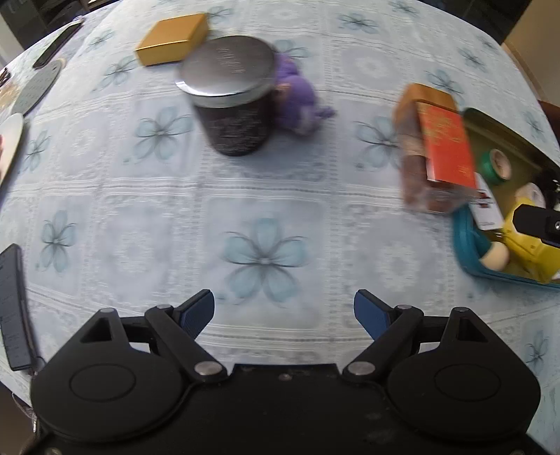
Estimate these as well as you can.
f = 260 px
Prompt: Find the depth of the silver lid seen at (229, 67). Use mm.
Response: Somewhere near 171mm.

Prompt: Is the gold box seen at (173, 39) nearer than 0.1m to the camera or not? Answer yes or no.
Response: no

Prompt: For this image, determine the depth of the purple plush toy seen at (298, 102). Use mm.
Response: I'd estimate 226mm.

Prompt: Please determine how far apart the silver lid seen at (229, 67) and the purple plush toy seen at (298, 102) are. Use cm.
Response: approx 7.8cm

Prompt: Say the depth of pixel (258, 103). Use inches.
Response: I'd say 7.4in.

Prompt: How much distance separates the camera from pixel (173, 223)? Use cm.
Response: Looks like 23.7cm.

